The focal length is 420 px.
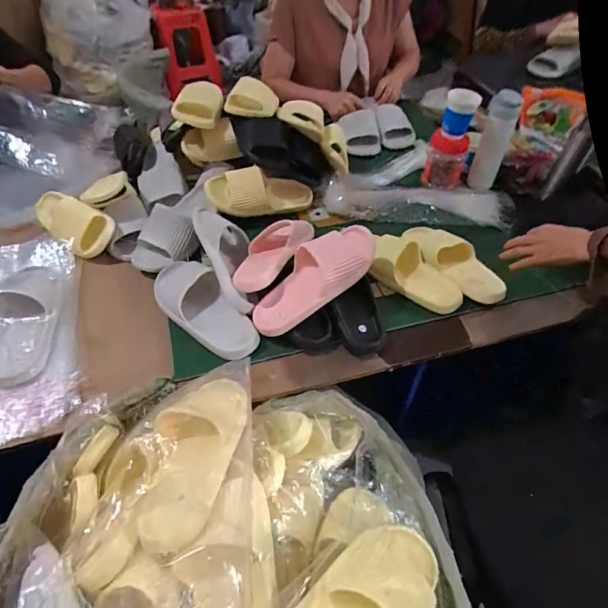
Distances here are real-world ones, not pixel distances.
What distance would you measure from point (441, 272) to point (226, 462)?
56.4 cm

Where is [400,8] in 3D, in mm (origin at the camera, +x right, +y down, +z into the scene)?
(273, -839, 1187)

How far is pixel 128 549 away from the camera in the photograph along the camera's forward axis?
45.0cm

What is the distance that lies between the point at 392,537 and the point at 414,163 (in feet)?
2.962

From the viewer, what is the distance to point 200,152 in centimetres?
101.3

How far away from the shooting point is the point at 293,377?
0.712 meters

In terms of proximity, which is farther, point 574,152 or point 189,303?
point 574,152

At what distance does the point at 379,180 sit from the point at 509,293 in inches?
17.54

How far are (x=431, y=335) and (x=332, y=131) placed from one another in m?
0.556

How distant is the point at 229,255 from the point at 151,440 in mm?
421

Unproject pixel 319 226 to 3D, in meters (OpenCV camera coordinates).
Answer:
(0.038, -0.185, 0.999)

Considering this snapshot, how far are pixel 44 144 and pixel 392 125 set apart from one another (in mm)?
1014

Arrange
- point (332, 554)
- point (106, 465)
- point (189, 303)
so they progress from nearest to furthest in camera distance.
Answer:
1. point (332, 554)
2. point (106, 465)
3. point (189, 303)

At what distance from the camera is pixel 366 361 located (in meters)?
0.737

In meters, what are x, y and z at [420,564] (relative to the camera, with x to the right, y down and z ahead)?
(0.135, 0.301, 0.484)

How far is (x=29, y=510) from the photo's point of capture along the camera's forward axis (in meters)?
0.515

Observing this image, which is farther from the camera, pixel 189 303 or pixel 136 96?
pixel 136 96

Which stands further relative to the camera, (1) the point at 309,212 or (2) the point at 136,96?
(2) the point at 136,96

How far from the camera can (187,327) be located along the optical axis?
0.759m

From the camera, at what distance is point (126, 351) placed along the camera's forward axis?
0.861 m

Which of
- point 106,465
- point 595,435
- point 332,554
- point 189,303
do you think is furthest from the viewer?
point 595,435

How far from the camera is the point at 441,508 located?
3.006 feet

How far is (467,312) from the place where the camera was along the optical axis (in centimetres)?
79.1
